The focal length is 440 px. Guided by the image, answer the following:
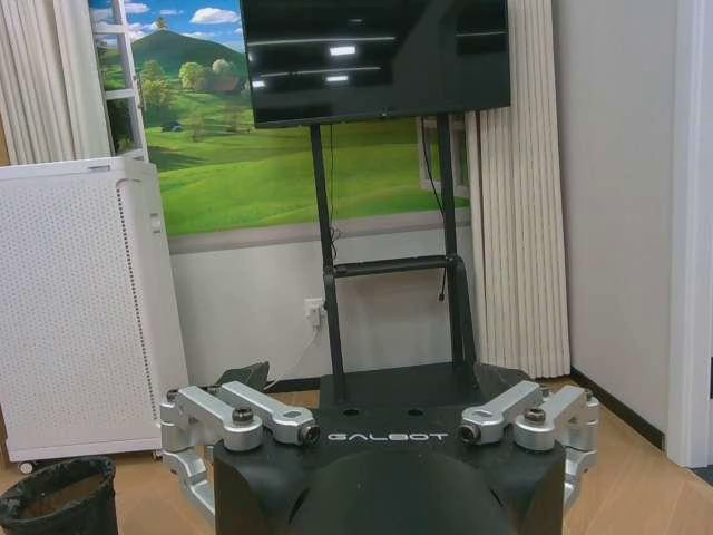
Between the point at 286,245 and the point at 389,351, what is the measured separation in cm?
67.9

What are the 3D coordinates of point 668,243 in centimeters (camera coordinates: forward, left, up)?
(127.2, -93.5, 7.9)

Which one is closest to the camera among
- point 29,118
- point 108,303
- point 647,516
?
point 647,516

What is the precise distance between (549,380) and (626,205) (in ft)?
2.547

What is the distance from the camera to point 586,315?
5.731 feet

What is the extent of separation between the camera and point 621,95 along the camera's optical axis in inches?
55.35

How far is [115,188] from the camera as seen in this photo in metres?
1.400

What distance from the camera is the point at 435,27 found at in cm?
157.6

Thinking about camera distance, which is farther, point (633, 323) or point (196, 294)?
point (196, 294)

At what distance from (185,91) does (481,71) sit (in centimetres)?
121.5

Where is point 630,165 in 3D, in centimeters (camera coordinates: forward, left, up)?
(139.9, -90.2, 33.9)

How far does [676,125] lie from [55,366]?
2059mm

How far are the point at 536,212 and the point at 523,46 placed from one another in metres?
0.649

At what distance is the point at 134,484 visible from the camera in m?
1.444

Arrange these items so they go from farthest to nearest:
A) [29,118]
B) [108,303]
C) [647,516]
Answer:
[29,118] → [108,303] → [647,516]

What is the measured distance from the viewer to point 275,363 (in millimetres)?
2040

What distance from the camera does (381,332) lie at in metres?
2.023

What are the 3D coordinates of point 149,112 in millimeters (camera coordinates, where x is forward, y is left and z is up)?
(1867, 863, 682)

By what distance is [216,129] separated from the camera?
1.880 meters

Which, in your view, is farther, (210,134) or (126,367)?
(210,134)

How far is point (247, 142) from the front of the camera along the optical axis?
1887 mm

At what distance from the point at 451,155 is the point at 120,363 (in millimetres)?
1520

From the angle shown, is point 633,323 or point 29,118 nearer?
point 633,323
